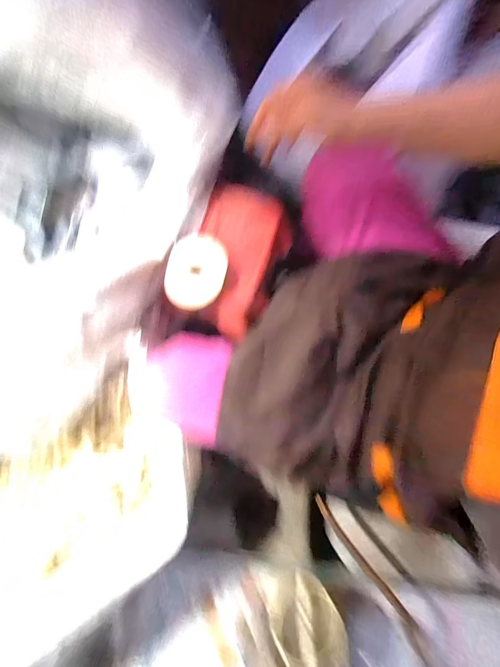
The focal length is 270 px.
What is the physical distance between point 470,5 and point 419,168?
0.948ft

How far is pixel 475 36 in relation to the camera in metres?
0.428

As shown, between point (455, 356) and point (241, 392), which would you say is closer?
point (455, 356)

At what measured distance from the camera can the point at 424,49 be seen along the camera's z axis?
446mm

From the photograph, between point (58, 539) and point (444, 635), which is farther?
point (444, 635)

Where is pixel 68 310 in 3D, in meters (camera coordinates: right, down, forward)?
(-0.326, -0.041, 0.493)

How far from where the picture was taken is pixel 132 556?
379 millimetres

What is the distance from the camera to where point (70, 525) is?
15.33 inches

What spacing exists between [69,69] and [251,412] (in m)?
0.510

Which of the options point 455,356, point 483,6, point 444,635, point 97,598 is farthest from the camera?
point 444,635

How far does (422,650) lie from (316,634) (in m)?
0.261

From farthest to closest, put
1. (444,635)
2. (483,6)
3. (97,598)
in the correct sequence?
(444,635) → (483,6) → (97,598)

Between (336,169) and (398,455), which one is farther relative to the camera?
(336,169)

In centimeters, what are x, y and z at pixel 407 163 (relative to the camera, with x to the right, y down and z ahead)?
(20.1, -21.7, 35.2)

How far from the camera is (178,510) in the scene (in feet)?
1.326

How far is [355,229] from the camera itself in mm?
437

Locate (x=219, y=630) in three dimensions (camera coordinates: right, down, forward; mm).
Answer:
(-60, 590, 546)

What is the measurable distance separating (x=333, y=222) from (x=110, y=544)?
1.928 feet

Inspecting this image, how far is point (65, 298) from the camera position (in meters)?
0.490

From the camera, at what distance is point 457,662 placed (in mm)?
493

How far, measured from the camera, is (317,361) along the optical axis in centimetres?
40.4

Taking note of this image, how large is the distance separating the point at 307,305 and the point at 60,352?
42.5cm

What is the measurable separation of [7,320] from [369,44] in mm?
769
